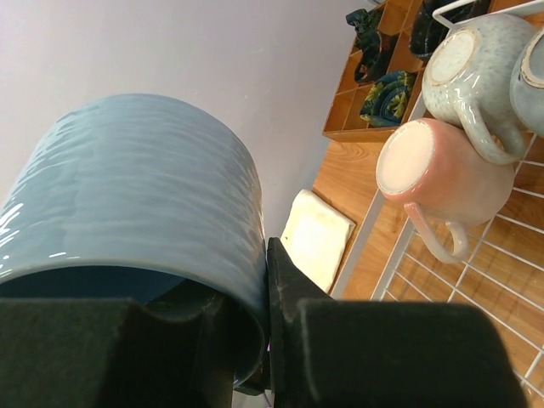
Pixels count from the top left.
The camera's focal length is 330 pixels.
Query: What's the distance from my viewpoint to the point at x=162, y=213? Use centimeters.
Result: 8.9cm
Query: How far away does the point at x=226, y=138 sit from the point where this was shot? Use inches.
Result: 5.0in
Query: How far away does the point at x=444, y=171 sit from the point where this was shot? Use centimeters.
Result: 27.1cm
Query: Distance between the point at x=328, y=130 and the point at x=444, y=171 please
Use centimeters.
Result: 44.5cm
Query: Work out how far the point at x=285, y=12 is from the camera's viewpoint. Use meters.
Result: 0.719m
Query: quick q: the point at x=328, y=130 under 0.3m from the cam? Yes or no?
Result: no
